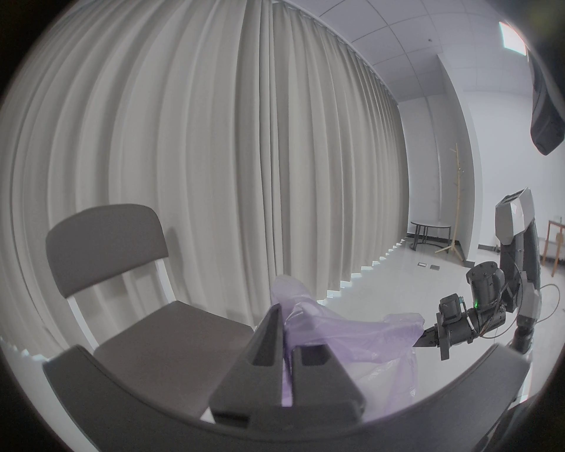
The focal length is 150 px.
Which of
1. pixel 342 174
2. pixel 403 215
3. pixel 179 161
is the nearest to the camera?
pixel 179 161

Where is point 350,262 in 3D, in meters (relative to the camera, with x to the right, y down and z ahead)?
(0.605, 0.318, 1.276)

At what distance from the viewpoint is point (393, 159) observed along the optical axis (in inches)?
72.70

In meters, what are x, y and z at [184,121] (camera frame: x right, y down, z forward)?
(-0.394, -0.424, 0.470)

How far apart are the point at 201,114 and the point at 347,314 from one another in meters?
1.45

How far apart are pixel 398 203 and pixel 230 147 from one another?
2.54m

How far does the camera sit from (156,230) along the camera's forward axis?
0.44 m

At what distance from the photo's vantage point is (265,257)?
0.75 m

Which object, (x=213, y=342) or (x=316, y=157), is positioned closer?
(x=213, y=342)

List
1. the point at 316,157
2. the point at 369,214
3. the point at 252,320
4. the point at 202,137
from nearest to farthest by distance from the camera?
the point at 202,137, the point at 252,320, the point at 316,157, the point at 369,214

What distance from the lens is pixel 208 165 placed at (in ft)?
1.99

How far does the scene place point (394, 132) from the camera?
195.5 centimetres

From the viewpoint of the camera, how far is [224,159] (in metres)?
0.60

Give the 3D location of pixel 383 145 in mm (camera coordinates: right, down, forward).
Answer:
(1293, -1045, 1585)

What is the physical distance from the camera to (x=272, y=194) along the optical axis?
73.0cm

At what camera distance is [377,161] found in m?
1.51

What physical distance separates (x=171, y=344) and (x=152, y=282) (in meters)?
0.34

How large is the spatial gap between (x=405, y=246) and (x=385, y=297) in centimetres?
172.8

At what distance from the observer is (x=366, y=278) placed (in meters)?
1.38

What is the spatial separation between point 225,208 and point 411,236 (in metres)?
3.57

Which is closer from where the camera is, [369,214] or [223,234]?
[223,234]

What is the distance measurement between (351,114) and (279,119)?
2.829 feet

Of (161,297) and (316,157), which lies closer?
(161,297)
